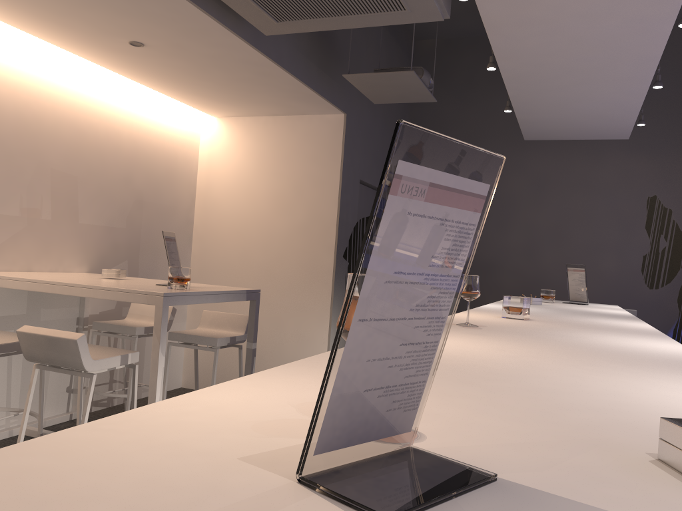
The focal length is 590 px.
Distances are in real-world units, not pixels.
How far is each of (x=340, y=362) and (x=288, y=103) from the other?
462 centimetres

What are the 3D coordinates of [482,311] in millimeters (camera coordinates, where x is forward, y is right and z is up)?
(3203, 767, -302)

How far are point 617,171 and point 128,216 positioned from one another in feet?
15.9

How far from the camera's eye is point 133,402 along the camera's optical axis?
3.18m

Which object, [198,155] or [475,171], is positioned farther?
[198,155]

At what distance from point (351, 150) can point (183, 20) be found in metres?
2.26

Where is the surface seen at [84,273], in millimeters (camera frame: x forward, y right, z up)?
(4311, -1874, -134)

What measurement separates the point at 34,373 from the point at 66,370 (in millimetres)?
210

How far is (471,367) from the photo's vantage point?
1291 mm

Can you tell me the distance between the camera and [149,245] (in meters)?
5.11

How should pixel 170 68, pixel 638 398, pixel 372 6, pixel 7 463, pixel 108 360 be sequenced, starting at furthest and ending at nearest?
pixel 170 68, pixel 372 6, pixel 108 360, pixel 638 398, pixel 7 463

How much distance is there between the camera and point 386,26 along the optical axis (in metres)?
6.00

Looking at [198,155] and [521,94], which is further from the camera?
[198,155]

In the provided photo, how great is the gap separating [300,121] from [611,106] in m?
2.54

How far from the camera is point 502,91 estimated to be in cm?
662

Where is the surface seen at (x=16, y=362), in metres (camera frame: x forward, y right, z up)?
(3.96, -2.17, -0.72)

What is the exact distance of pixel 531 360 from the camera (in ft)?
4.79

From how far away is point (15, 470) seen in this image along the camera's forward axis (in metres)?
0.54

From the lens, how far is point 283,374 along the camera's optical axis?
3.48 feet

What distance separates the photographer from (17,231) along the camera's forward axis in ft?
12.8

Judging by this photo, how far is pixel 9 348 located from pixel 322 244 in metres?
2.63

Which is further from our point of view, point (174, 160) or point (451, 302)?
point (174, 160)

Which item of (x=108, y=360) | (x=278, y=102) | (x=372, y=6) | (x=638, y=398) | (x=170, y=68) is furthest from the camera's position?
(x=278, y=102)
